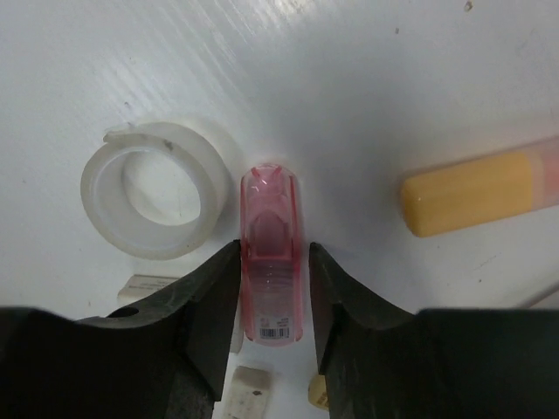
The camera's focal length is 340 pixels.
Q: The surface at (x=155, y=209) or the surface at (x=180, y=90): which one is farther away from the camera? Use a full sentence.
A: Of the surface at (x=155, y=209) and the surface at (x=180, y=90), the one with the larger depth is the surface at (x=155, y=209).
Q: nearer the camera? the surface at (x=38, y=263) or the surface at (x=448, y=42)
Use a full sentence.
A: Of the surface at (x=38, y=263) and the surface at (x=448, y=42), the camera is closer to the surface at (x=448, y=42).
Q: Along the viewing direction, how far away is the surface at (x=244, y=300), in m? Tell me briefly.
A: The camera is separated from the surface at (x=244, y=300) by 0.145m.
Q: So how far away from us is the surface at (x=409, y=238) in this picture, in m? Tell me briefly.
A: The surface at (x=409, y=238) lies at roughly 0.143m from the camera.
